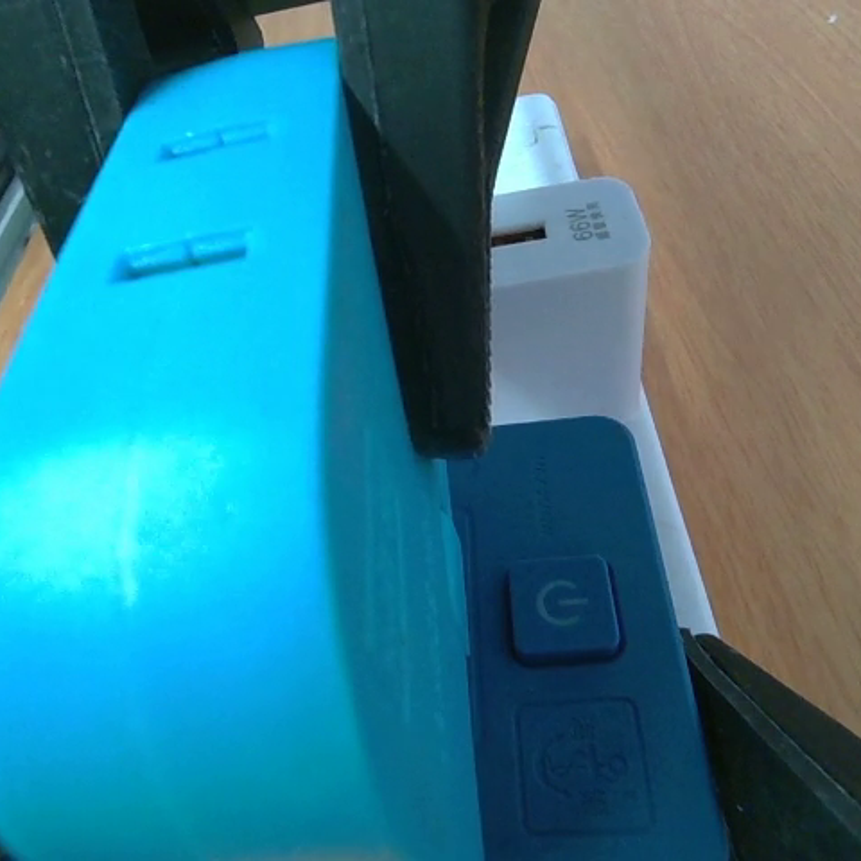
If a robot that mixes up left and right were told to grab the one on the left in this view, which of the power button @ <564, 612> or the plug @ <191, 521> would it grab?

the power button

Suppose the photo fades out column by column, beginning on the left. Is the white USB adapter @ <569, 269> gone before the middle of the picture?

no

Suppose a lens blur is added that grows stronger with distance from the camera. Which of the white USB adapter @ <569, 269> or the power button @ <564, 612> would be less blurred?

the power button

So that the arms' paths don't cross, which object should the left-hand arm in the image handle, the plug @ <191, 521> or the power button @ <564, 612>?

the plug

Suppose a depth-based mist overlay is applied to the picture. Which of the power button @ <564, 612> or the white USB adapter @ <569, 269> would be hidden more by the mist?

the white USB adapter

